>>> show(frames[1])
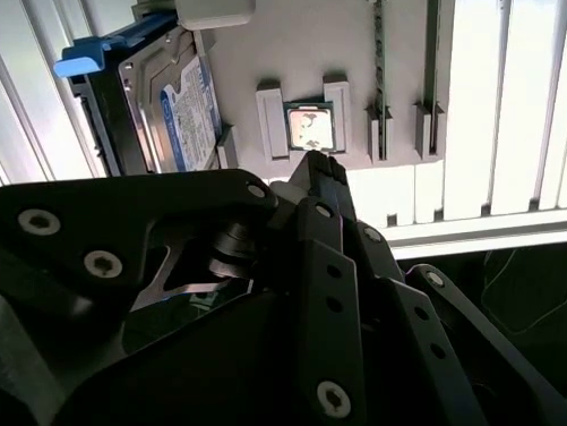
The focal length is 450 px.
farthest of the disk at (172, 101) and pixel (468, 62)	pixel (468, 62)
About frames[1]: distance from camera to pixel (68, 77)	0.17 m
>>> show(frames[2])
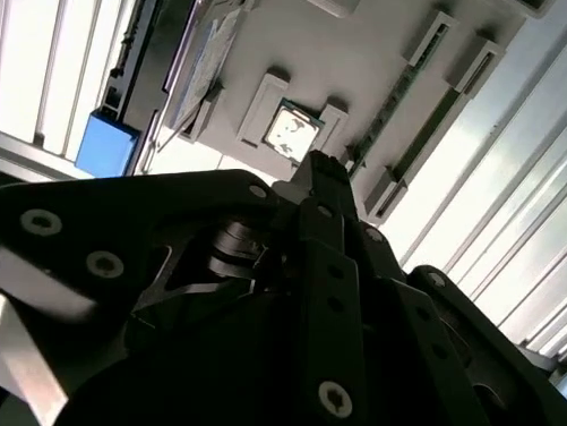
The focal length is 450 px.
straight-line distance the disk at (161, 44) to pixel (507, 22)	0.24 m
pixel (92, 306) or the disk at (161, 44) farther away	the disk at (161, 44)
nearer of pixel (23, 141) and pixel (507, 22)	pixel (507, 22)
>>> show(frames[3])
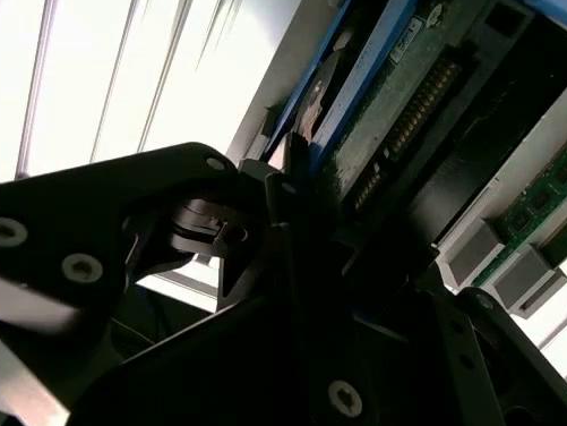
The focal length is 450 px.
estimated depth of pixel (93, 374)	0.07 m
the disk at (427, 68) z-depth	0.09 m
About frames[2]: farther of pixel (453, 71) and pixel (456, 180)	pixel (456, 180)
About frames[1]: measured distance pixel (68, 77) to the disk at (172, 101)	0.06 m
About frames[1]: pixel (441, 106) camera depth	0.32 m
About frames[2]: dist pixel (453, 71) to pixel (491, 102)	0.05 m
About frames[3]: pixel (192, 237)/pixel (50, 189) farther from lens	pixel (192, 237)
